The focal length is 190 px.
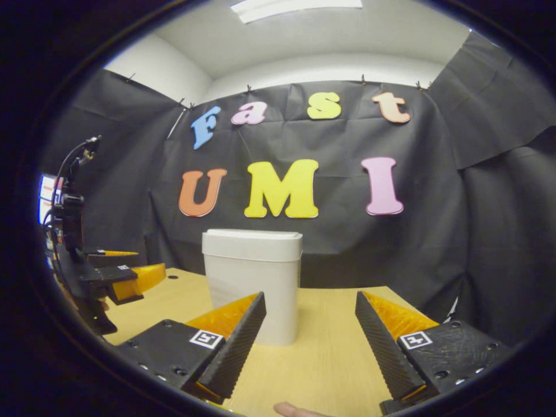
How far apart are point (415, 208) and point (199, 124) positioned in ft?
4.81

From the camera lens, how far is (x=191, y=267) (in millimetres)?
936

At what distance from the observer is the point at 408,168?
0.66 m

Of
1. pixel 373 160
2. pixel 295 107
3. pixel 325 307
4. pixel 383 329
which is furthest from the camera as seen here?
pixel 295 107

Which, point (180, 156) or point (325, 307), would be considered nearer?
point (325, 307)

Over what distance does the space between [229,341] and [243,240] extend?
26.0 centimetres

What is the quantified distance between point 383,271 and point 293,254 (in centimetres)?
58.8

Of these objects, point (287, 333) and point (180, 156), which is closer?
point (287, 333)

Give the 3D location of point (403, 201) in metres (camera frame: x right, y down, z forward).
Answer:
(0.531, -0.038, 0.660)

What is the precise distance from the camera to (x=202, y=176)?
101.7cm

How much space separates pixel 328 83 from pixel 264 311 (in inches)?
52.27

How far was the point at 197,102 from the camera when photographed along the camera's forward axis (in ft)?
4.27

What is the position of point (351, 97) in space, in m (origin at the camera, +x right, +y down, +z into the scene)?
(0.388, -0.758, 0.846)

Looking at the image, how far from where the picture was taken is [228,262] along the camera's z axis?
331 mm

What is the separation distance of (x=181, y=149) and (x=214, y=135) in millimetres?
274

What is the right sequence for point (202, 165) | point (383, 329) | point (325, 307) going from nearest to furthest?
point (383, 329)
point (325, 307)
point (202, 165)

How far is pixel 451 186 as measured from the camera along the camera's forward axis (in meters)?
0.56

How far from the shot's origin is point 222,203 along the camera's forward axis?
944 mm

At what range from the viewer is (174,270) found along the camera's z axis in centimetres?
89.3

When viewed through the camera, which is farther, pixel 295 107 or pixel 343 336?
pixel 295 107

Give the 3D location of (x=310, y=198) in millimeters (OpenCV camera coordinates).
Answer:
(144, -49, 824)

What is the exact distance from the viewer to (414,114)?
661 millimetres

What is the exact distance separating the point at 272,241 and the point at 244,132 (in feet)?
2.99
